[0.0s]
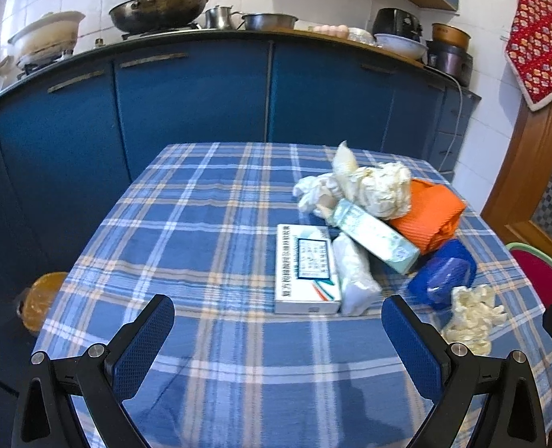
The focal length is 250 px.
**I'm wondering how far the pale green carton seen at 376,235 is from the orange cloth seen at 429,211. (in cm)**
approx. 6.6 cm

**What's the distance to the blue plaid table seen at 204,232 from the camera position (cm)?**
approx. 25.5 cm

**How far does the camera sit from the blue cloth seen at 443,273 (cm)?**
approx. 17.0 cm

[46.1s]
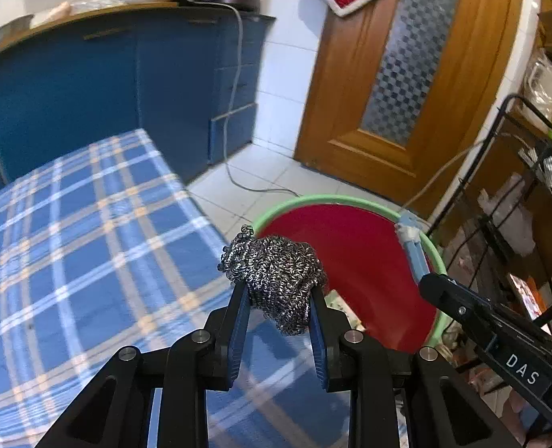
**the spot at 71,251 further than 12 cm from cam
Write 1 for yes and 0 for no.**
1

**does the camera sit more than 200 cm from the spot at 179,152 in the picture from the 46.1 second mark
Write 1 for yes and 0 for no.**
0

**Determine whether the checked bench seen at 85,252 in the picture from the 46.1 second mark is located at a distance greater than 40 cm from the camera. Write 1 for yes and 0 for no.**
0

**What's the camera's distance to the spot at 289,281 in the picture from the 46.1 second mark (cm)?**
approx. 10.9 cm

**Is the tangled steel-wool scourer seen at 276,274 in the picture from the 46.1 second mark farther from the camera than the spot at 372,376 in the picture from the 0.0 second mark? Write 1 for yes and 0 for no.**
0

